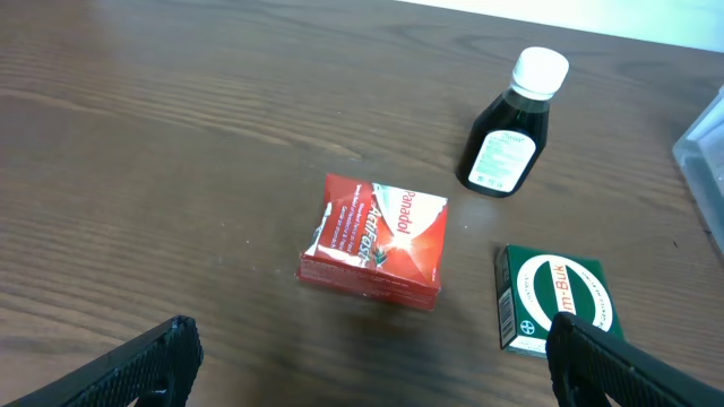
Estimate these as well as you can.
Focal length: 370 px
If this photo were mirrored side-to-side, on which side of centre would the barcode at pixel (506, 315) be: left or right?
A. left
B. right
A. left
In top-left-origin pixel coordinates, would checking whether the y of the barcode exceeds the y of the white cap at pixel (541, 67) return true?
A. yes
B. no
A. yes
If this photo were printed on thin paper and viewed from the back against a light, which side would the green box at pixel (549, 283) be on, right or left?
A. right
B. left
B. left
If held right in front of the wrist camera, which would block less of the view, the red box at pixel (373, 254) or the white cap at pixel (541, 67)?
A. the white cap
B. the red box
A. the white cap
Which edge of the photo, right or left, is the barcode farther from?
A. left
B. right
A. left
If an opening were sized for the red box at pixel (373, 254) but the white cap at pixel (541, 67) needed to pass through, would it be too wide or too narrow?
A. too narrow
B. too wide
B. too wide
